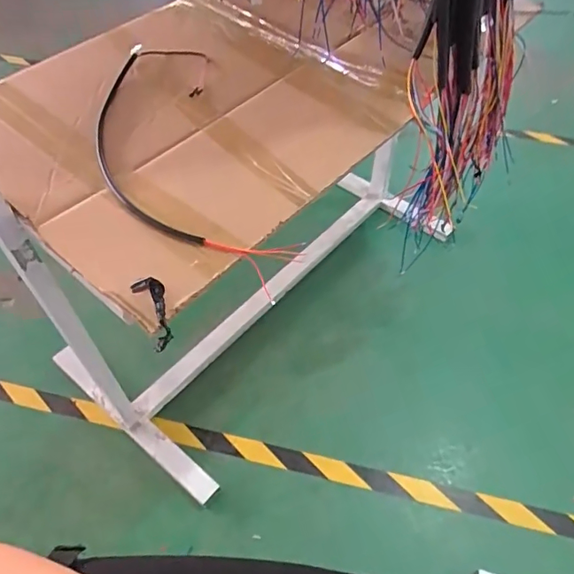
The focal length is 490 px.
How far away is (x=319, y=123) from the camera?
66.8 centimetres

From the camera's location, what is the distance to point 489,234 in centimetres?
116.7

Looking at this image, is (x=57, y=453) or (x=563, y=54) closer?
(x=57, y=453)

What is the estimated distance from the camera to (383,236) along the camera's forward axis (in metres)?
1.271

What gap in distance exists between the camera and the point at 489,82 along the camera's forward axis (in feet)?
2.564

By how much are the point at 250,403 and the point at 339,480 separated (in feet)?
0.794

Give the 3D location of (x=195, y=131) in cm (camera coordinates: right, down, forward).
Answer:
(-12.1, -20.6, 65.3)

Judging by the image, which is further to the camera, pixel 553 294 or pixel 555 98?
pixel 555 98

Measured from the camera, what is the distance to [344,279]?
1.231 metres

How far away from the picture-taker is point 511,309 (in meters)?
1.122

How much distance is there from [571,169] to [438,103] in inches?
33.49

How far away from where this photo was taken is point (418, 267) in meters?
1.184

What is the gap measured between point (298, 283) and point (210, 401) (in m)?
0.362

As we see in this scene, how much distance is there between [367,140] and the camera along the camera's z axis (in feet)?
2.047

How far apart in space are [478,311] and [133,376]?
2.599 ft

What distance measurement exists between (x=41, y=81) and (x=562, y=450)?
118.9 cm

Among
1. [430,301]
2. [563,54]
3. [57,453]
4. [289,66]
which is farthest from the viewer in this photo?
[563,54]

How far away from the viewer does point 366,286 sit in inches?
47.52

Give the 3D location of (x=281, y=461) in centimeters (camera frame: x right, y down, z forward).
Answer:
(-1.2, 35.4, 99.8)

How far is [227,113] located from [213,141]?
5.4cm

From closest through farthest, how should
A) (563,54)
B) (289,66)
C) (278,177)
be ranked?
(278,177)
(289,66)
(563,54)

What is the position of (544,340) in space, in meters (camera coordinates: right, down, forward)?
(0.578, 0.120, 1.108)

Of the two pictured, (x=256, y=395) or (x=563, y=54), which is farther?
(x=563, y=54)
